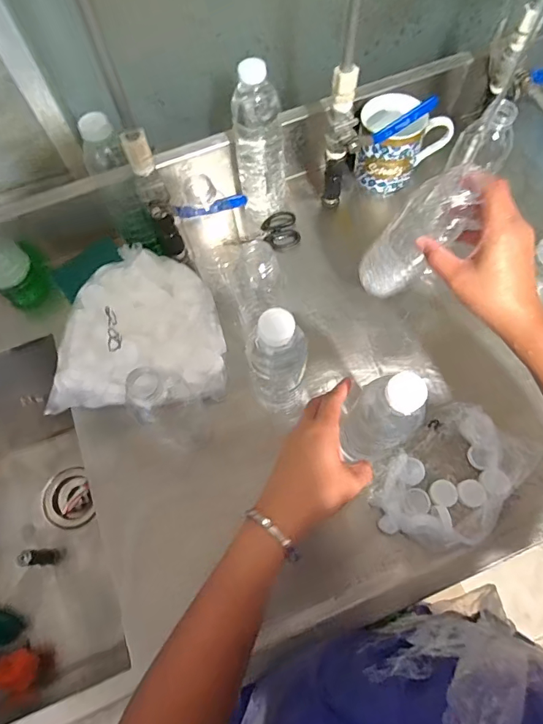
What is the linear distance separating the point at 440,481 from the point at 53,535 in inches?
30.08

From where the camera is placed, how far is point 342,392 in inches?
15.95

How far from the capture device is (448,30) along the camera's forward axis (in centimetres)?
68.6

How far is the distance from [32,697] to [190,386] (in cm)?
66.8

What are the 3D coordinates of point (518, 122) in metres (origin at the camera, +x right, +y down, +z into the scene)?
(0.446, -0.432, 0.780)

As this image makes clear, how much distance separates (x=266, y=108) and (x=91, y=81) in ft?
0.770

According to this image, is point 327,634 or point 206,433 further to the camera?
point 206,433

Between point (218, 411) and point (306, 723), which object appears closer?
point (306, 723)

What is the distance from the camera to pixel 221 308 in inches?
23.18

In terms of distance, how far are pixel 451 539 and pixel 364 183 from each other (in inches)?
20.13

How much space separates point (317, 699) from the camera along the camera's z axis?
29.4 cm

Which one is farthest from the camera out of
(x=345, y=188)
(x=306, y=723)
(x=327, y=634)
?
(x=345, y=188)

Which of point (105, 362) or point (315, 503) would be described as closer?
point (315, 503)

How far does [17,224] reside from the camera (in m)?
0.573

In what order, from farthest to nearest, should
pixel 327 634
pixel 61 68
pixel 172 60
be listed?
1. pixel 172 60
2. pixel 61 68
3. pixel 327 634

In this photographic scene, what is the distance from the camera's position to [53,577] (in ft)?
2.988

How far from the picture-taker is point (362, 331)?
1.933 ft

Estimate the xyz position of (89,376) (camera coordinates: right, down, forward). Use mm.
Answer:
(-211, 17, 501)

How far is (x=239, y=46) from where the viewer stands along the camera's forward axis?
0.594 meters

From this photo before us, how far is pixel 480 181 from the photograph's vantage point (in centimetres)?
37.2

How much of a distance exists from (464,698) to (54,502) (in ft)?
2.820

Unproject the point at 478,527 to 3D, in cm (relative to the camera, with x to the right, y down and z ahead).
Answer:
(23.5, 18.7, 48.9)

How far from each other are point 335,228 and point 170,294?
1.019ft
